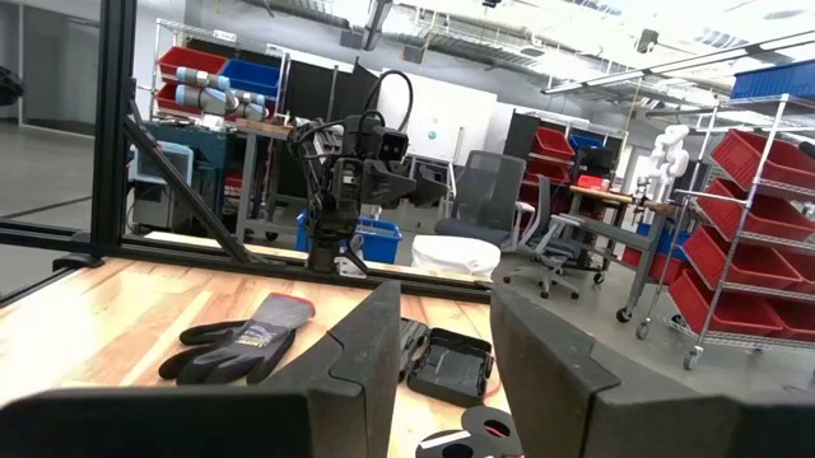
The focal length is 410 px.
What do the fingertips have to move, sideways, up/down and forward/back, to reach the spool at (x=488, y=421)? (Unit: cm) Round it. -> To bring the fingertips to the spool at (x=488, y=421), the gripper must move 6 centimeters to the right, 25 centimeters down and 21 centimeters forward.
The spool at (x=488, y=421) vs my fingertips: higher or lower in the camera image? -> The spool at (x=488, y=421) is lower in the camera image.
